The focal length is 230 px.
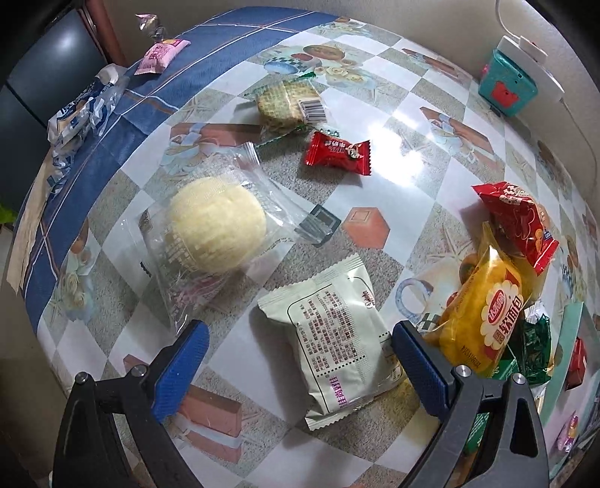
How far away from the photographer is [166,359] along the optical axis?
7.4 centimetres

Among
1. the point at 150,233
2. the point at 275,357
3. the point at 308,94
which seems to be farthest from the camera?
the point at 308,94

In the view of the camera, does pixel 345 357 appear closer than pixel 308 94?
Yes

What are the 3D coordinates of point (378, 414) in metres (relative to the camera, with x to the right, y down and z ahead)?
(0.050, 0.099, 0.115)

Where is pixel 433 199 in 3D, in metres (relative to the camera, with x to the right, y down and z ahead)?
(0.102, -0.044, 0.150)

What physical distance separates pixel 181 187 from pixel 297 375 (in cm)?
12.3

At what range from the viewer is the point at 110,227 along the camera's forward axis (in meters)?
0.145

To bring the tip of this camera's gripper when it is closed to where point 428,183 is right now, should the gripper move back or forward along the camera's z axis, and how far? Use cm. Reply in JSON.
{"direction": "forward", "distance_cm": 2.2}

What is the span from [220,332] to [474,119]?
336mm

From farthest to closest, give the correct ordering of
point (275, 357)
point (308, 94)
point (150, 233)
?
point (308, 94) > point (275, 357) > point (150, 233)

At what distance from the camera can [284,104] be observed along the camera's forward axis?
14.5cm

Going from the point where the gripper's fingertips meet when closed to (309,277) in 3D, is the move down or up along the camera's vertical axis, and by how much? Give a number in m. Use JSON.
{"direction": "up", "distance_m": 0.023}

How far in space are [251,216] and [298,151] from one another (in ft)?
0.261

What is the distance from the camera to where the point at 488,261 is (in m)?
0.103

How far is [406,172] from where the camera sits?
15.5cm

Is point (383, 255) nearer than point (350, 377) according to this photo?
No

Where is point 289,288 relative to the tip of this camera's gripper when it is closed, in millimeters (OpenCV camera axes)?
(-5, -17, 2)

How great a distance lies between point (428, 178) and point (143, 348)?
0.247 m

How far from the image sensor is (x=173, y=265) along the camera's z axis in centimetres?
10.1

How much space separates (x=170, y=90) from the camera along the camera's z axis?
0.185 metres

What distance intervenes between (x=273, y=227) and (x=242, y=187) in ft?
0.086

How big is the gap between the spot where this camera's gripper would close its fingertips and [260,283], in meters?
0.030

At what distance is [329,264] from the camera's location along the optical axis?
0.138m

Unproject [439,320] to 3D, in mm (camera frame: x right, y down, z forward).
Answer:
(93, 41, 129)

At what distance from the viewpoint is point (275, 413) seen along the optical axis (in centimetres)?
11.6

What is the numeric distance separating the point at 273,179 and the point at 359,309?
10.1 centimetres

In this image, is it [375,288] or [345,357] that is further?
[375,288]
